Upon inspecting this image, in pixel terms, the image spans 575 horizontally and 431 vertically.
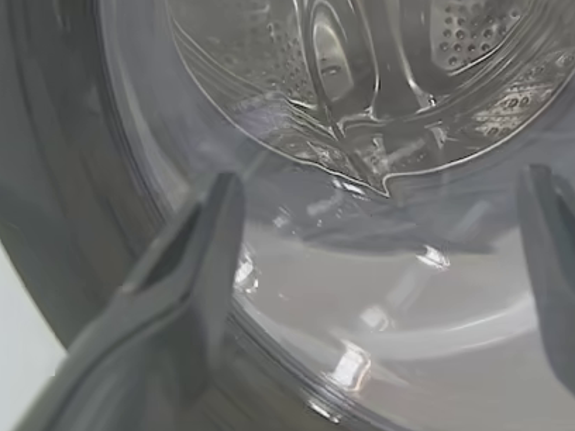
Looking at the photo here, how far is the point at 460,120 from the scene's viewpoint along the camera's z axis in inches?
17.29

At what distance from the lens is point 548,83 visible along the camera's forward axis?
0.42 m

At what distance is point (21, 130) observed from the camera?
0.37 m

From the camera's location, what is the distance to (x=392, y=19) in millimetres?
408
